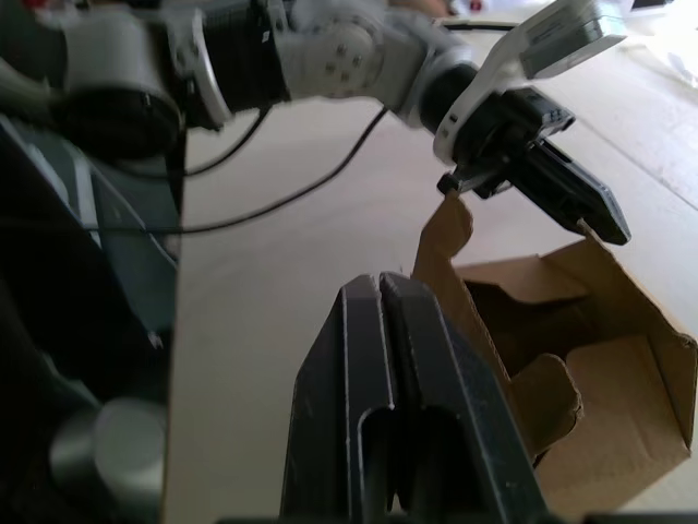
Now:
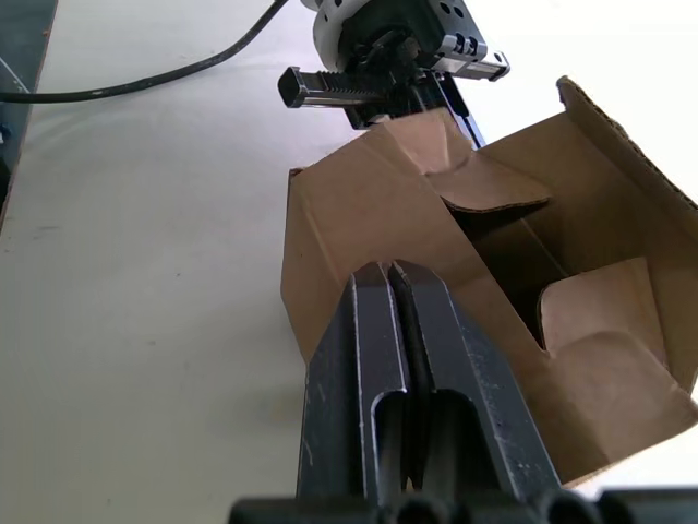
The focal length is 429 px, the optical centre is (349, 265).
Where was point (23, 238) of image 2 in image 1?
[204, 349]
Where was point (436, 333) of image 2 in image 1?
on the gripper
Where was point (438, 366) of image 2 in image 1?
on the gripper
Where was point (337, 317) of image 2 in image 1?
on the gripper
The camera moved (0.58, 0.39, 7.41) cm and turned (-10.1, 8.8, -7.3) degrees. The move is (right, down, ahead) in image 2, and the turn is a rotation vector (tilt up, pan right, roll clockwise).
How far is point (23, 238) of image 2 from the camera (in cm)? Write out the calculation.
In image 1: (204, 349)
Lens distortion: small
Without the rotation = (204, 349) rotated by (10.1, -8.8, 7.3) degrees = (124, 251)
Shift in x = 124 - 23 = 101 px
Pixels from centre = 124 - 349 = -225 px
Depth = (focal length · move right - pixels from centre · move ahead) / shift = (429 · 0.58 - (-225) · 7.41) / 101 = (248.82 - (-1667.25)) / 101 = 1916.07 / 101 = 19.0 cm
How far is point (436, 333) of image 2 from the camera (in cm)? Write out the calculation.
In image 1: it moves with the camera, so can't triangulate
Depth by eye ≈ 6.7 cm
